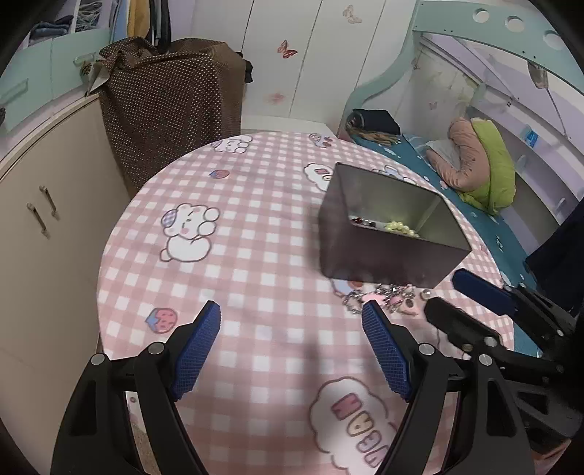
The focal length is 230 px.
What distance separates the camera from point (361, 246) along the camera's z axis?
0.567 feet

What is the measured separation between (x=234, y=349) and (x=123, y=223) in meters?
0.18

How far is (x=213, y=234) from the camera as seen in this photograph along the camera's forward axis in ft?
0.70

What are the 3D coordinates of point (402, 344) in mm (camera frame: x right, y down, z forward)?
(43, 40, 77)

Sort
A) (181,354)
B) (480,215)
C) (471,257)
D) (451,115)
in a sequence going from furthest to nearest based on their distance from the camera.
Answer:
(451,115) > (480,215) > (471,257) > (181,354)

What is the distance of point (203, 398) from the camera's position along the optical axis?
118 millimetres

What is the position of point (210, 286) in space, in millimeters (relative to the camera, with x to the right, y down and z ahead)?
(-69, 34, 177)

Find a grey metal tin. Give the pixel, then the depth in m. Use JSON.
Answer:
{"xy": [387, 252], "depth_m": 0.177}

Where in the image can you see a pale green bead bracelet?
[400,228]

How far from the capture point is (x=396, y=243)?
0.17 m

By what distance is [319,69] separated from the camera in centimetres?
114.8

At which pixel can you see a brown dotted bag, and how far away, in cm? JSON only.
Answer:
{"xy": [172, 102], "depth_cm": 57.3}

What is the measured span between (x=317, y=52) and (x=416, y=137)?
1.02 meters

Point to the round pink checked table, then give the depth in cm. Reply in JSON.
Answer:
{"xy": [234, 256], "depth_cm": 20.2}

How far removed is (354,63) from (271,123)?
0.74 meters

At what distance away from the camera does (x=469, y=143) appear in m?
1.01

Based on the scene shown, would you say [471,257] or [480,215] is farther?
[480,215]

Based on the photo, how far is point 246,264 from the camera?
0.20 meters

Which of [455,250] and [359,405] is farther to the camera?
[455,250]

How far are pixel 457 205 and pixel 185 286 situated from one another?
4.550ft

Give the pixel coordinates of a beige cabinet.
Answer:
[44, 219]

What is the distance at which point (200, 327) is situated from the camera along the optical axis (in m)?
0.09
